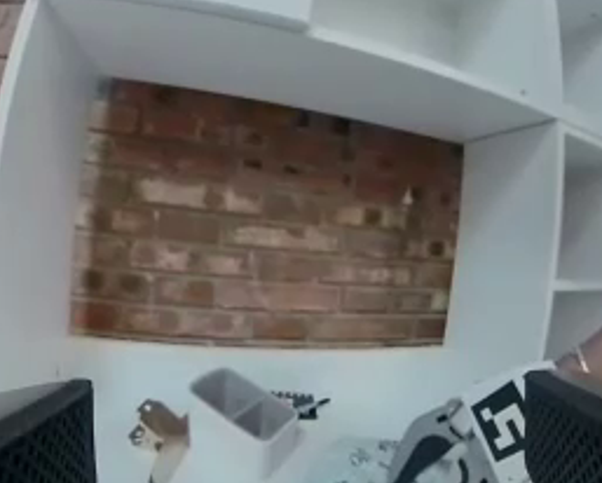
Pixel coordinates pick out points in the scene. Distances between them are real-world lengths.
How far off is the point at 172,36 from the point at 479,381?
2.348 feet

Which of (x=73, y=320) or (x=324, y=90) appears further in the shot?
(x=73, y=320)

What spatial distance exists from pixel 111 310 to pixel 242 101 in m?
0.45

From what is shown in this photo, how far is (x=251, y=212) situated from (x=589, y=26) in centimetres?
86.8

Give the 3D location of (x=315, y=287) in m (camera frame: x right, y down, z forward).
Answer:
(0.028, 0.091, 0.699)

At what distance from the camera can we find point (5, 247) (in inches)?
12.22

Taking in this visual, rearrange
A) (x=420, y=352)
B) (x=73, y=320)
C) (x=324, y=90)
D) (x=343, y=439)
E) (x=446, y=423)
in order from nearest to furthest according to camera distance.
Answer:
1. (x=446, y=423)
2. (x=343, y=439)
3. (x=324, y=90)
4. (x=73, y=320)
5. (x=420, y=352)

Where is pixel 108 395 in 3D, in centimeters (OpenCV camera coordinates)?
(-30.3, 24.8, 51.0)

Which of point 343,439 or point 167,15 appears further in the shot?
point 343,439

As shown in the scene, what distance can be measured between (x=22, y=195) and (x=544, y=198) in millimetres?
697

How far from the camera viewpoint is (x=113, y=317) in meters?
0.60

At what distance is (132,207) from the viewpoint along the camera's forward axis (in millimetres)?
593

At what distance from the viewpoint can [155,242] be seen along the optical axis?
610 mm

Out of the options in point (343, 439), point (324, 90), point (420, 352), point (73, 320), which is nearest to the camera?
point (343, 439)

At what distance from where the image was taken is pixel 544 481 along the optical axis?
91mm

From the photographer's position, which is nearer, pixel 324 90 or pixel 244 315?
pixel 324 90

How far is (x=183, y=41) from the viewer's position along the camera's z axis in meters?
0.38

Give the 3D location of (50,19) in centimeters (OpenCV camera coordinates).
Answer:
(-27.7, -23.6, 29.9)

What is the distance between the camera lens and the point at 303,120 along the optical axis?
663 mm

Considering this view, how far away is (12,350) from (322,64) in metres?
0.50

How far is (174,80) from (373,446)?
0.59 m

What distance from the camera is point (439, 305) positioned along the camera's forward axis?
0.79 meters

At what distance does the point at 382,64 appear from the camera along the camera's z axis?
38.8 centimetres
